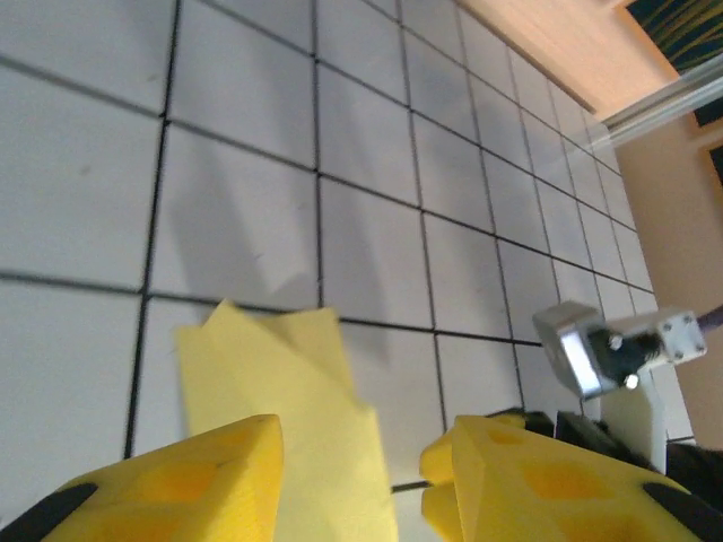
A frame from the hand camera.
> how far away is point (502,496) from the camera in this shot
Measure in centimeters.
6.6 cm
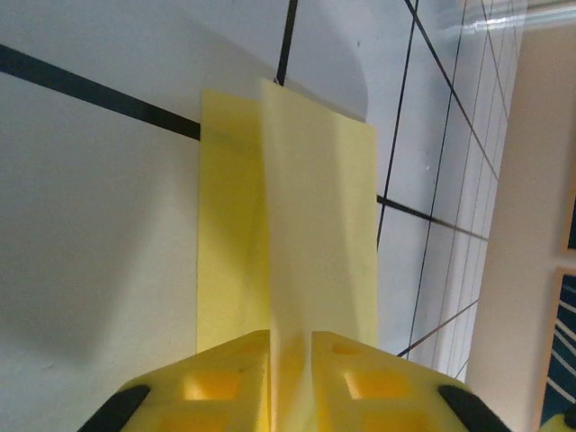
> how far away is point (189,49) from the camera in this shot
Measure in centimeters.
8.0 cm
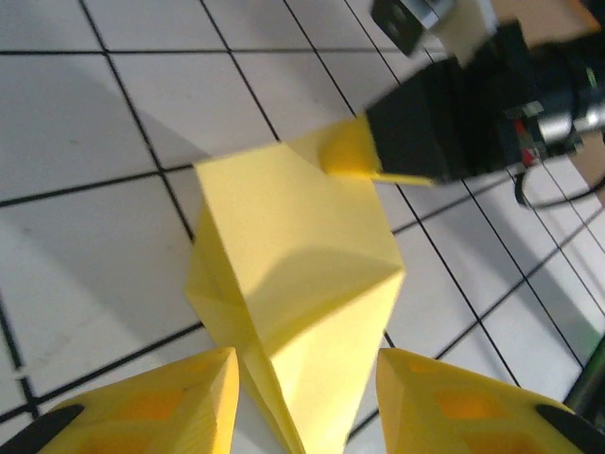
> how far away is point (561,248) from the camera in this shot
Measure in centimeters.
44.0 cm
